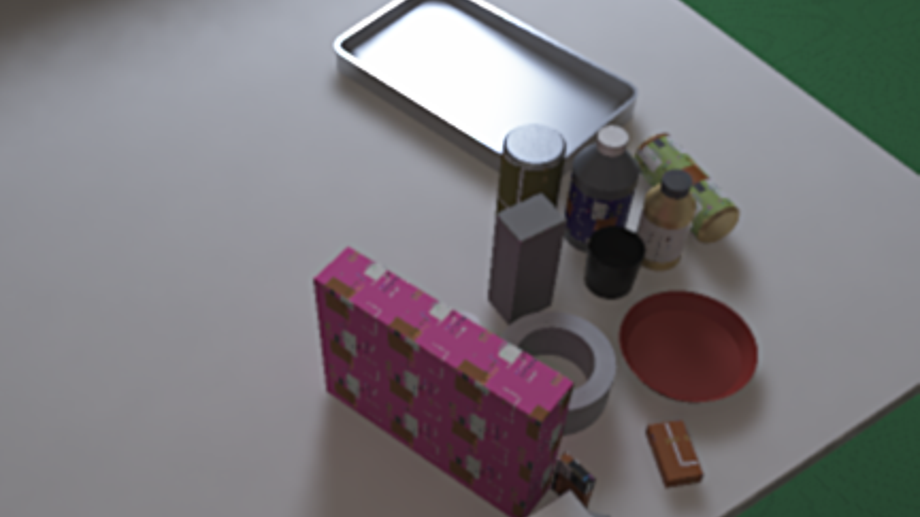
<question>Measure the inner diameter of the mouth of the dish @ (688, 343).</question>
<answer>5.2 in.</answer>
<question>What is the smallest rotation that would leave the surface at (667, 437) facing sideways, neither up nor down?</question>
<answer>89°.</answer>
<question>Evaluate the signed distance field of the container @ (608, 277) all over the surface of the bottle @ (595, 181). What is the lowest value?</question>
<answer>0.3 in.</answer>
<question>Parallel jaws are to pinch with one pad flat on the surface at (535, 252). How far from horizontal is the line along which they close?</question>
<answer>0°.</answer>
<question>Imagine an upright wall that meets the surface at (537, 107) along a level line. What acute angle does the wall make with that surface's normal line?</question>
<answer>0°.</answer>
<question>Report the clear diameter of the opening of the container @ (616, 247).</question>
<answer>2.2 in.</answer>
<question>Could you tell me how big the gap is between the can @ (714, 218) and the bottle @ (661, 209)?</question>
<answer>0.5 in.</answer>
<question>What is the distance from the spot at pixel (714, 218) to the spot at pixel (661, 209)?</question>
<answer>3.2 in.</answer>
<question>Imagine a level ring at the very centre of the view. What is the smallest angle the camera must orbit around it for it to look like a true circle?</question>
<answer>40°.</answer>
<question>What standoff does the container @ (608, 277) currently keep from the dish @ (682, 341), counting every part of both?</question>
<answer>0.8 in.</answer>
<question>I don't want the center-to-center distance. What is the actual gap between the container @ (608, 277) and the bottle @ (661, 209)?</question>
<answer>0.5 in.</answer>
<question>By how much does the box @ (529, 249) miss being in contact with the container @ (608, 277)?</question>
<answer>1.7 in.</answer>
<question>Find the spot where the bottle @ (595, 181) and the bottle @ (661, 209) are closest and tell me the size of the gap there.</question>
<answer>0.5 in.</answer>
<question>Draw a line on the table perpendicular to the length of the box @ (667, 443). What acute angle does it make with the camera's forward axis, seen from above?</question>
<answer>78°.</answer>
